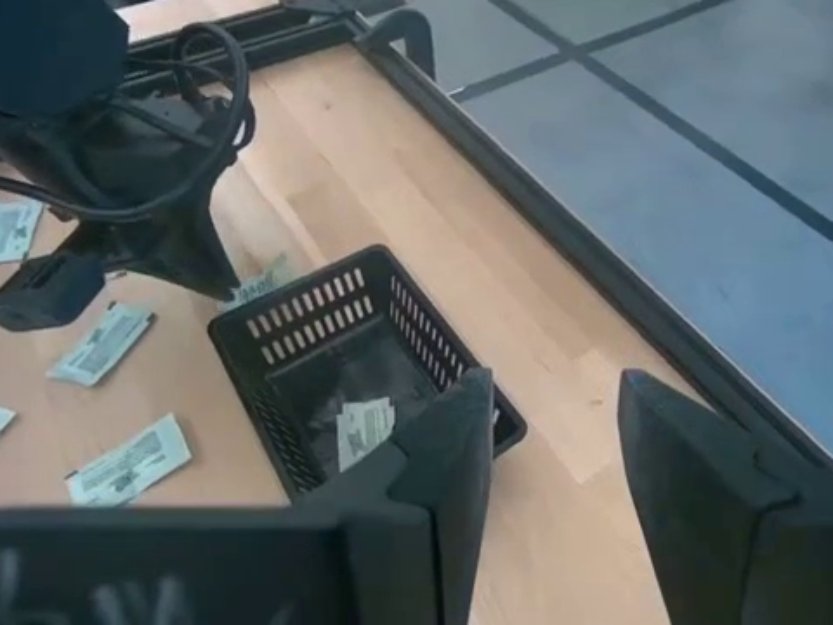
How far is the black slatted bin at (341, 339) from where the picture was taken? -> 0.37 m
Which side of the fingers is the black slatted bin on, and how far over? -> 0.11 m to the left
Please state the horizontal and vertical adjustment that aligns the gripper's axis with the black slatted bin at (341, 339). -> 0.11 m to the left; 0.09 m down
